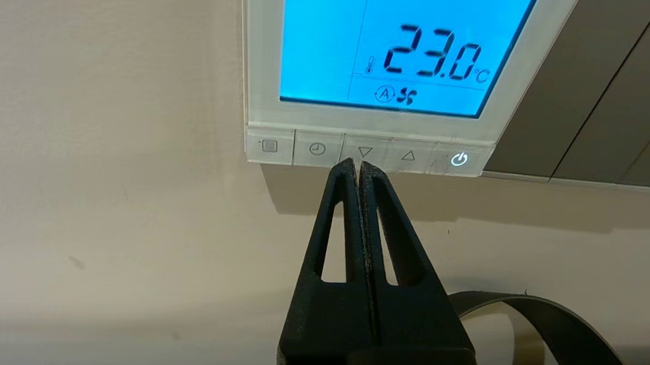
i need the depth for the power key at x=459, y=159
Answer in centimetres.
The power key at x=459, y=159 sits about 13.4 cm away.
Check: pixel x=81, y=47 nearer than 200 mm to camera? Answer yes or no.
Yes.
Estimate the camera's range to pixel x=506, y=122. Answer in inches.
Pixel x=506, y=122 sits about 4.9 in away.
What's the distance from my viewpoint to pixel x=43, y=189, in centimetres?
I'd say 15.8 cm.
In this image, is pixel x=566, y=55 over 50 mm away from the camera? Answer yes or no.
Yes.
